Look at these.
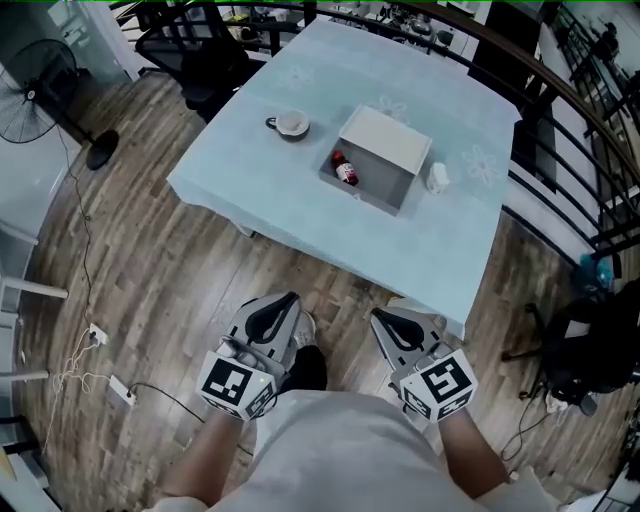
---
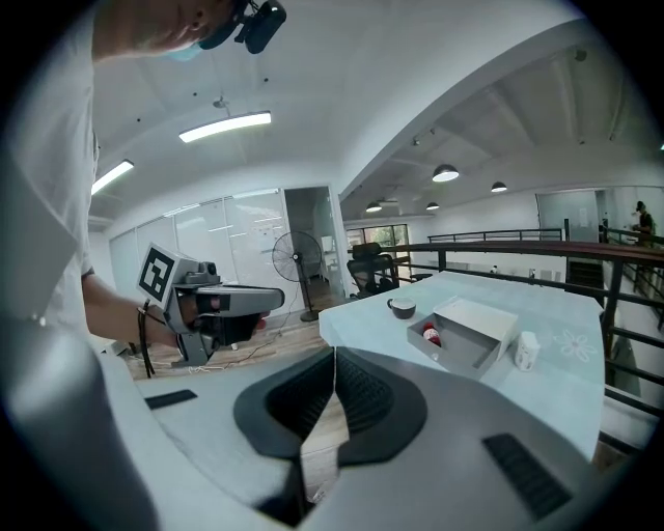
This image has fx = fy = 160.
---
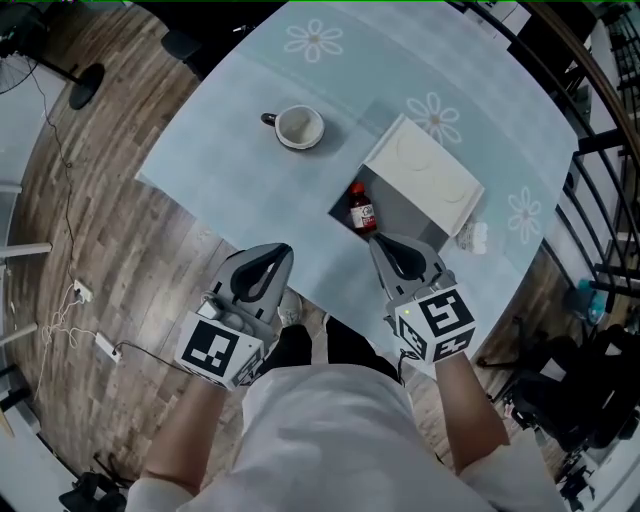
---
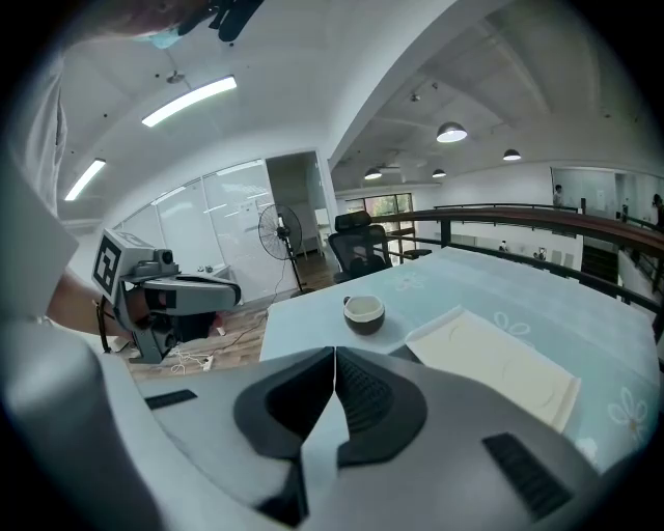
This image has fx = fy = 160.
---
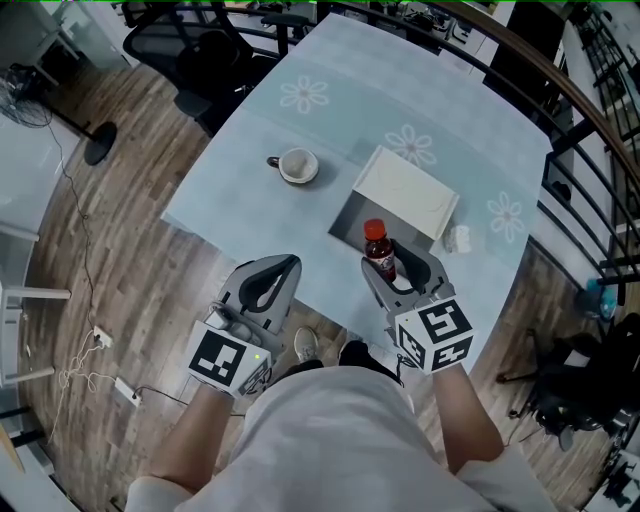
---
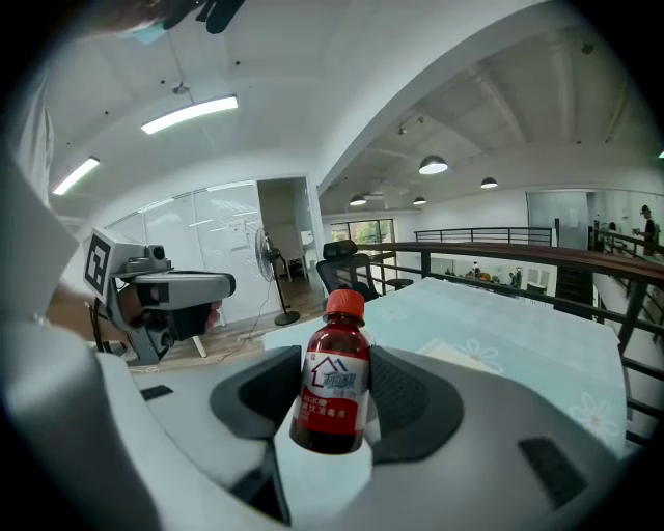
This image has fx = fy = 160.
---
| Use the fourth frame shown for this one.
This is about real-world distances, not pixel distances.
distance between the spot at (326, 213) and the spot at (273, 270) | 143 cm |
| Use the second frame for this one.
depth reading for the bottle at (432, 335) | 39 cm |
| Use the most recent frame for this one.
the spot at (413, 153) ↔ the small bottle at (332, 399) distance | 552 cm |
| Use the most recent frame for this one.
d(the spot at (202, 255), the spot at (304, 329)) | 258 cm |
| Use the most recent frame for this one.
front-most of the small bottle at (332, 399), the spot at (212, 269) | The small bottle at (332, 399) |
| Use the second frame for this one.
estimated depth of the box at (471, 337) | 35 cm |
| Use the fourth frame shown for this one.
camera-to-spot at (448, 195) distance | 538 cm |
